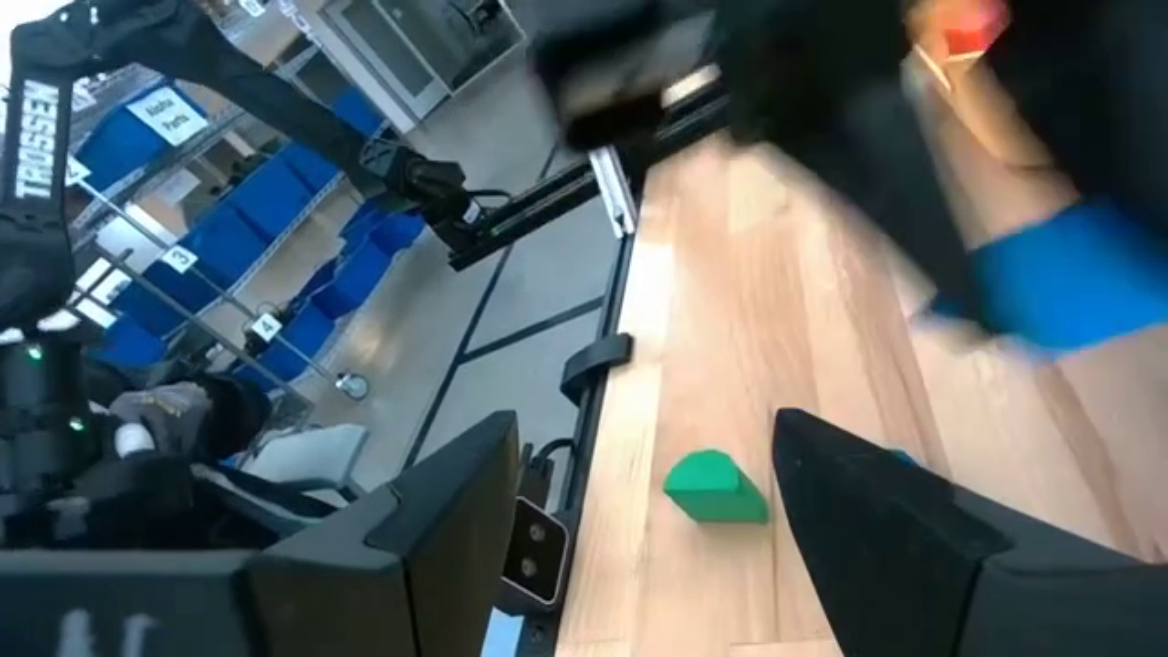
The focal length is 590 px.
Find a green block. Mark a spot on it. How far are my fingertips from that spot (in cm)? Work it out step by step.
Where the fingertips would meet: pixel (643, 432), depth ≈ 10.9 cm
Green block: pixel (710, 488), depth ≈ 25.2 cm
Ahead = object depth - fingertip depth = 25.2 - 10.9 = 14.3 cm
Right of the fingertips ≈ 4.3 cm
Down from the fingertips ≈ 4.8 cm
Distance = √(ahead² + right² + down²) = √(14.3² + 4.3² + 4.8²) = 15.7 cm
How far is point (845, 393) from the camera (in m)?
0.28
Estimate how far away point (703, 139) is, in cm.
56.2
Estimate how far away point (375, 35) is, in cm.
434.2
